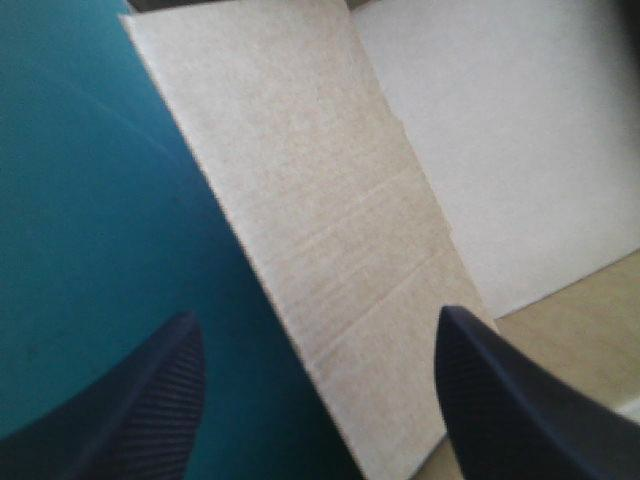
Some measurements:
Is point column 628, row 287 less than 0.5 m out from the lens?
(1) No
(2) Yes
(2)
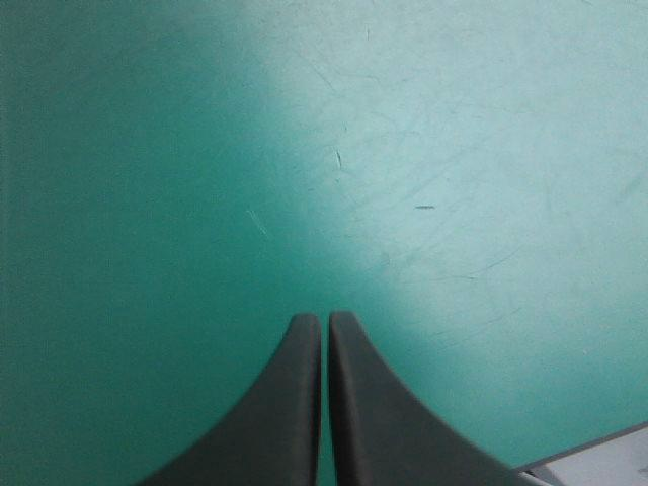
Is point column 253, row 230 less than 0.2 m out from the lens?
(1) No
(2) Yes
(1)
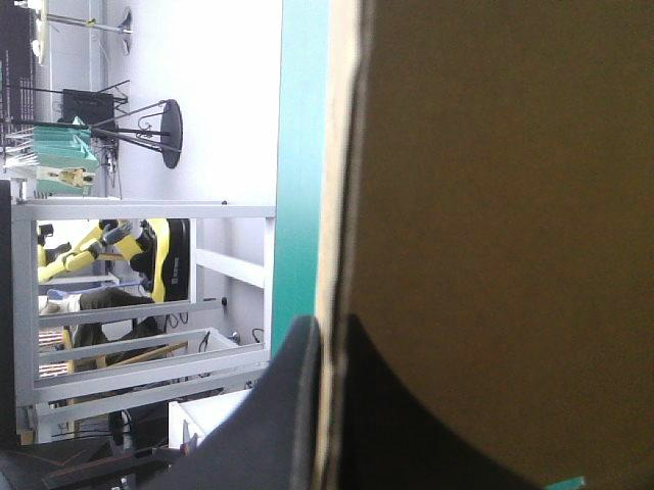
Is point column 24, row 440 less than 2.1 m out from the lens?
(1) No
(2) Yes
(2)
